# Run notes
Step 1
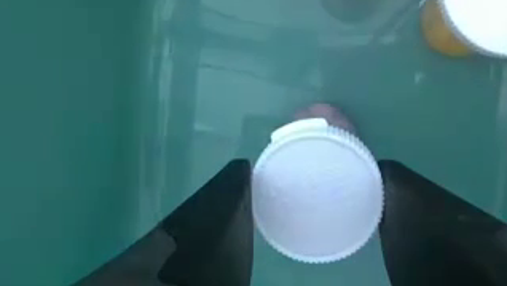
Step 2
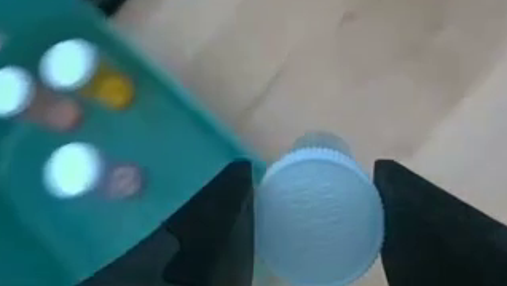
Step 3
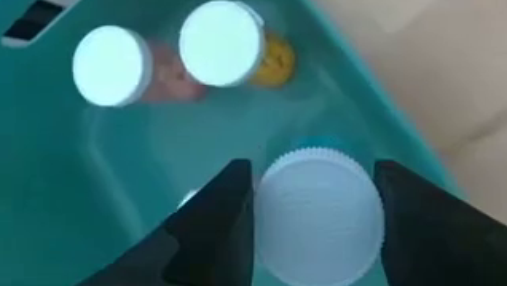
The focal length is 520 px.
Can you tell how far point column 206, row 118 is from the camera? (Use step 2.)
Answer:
It's roughly 27.1 centimetres from the lens.
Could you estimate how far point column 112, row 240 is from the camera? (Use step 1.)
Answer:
I'd say 16.7 centimetres.
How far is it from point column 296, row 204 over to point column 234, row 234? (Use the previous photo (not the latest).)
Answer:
Estimated: 2.4 centimetres.
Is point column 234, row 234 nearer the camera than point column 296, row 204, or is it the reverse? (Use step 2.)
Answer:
Point column 234, row 234, I think.
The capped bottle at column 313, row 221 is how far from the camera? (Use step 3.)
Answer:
Estimated at 9.8 centimetres.
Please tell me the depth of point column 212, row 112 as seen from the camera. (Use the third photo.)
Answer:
Around 22.2 centimetres.
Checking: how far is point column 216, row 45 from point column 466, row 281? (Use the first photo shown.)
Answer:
Around 11.4 centimetres.
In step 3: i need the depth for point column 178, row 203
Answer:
Roughly 22.9 centimetres.
